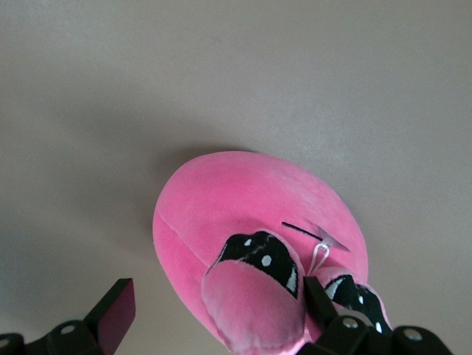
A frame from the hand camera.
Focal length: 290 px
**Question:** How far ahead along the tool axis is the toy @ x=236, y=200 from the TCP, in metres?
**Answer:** 0.018 metres

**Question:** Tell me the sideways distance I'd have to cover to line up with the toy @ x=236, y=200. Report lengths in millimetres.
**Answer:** right: 10 millimetres

